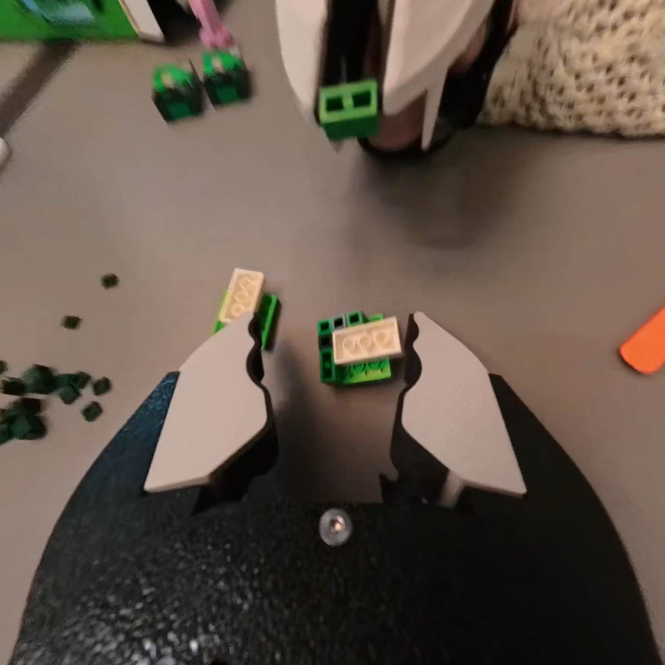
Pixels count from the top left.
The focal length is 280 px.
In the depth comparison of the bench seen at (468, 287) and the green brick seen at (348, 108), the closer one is the green brick.
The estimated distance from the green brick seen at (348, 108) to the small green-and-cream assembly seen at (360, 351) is 9 cm.
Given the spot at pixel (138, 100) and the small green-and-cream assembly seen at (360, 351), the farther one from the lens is the spot at pixel (138, 100).
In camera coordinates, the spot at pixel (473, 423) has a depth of 7 cm.
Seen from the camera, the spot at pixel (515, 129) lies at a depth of 20 cm.
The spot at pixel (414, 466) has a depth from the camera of 7 cm.
